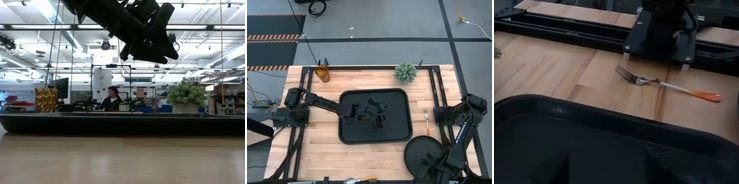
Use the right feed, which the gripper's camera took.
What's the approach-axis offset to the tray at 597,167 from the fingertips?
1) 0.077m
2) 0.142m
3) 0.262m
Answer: 2)
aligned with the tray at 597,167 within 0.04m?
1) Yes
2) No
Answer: 2)
